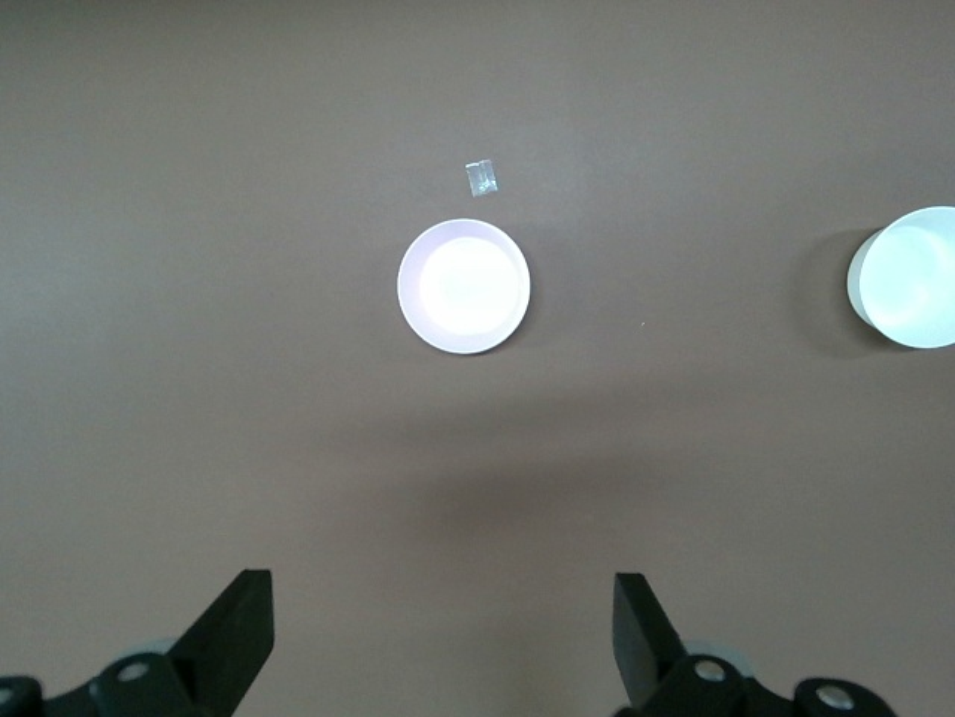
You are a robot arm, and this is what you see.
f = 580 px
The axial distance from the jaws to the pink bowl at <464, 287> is forty centimetres.
